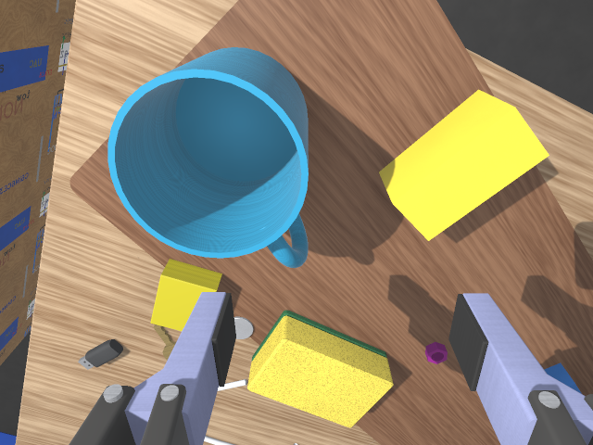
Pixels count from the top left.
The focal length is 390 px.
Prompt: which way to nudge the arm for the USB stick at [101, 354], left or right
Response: Pretty sure it's left.

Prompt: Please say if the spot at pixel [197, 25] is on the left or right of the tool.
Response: Looks like left.

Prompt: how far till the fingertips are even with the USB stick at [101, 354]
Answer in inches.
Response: Roughly 5.1 inches.

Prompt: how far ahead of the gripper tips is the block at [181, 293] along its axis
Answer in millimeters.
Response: Around 115 millimeters to go.

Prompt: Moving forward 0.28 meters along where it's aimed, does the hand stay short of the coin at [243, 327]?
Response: no

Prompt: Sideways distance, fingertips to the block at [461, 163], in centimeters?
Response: Close to 6.8 centimeters to the right.

